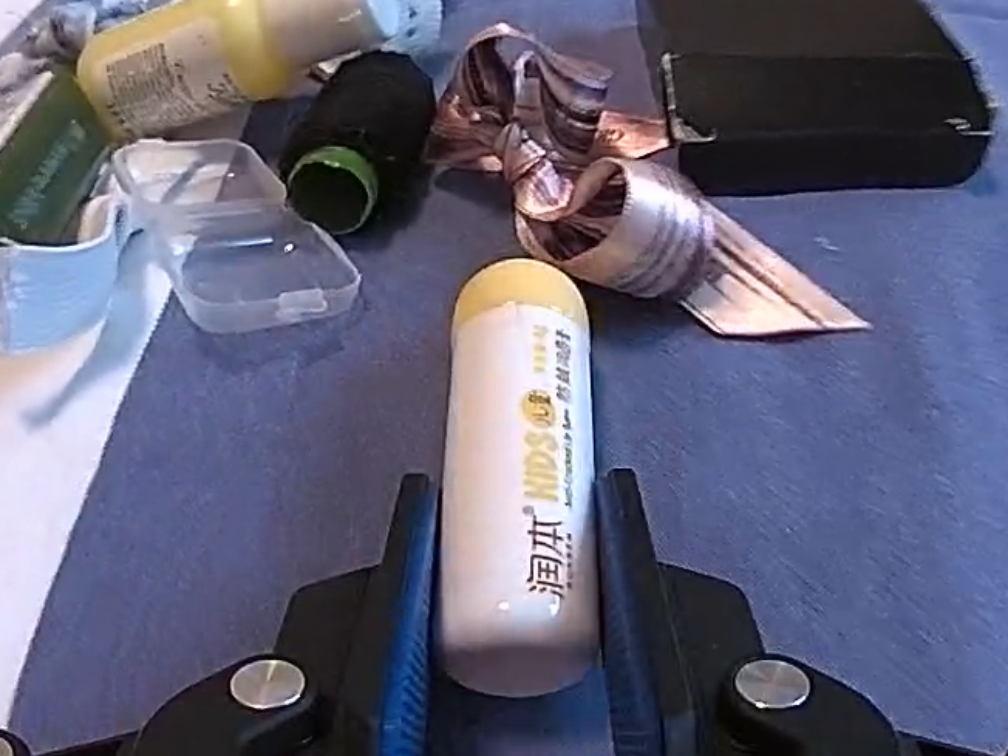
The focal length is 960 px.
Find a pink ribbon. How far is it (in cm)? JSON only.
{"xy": [603, 187], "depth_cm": 16.8}
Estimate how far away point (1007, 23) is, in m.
0.268
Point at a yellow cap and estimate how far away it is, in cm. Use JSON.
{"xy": [523, 286], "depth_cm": 14.1}
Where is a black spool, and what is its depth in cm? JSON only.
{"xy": [364, 141], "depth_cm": 19.2}
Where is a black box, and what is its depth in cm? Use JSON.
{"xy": [804, 95], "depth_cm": 18.8}
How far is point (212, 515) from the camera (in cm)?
14.0
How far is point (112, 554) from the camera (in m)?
0.134
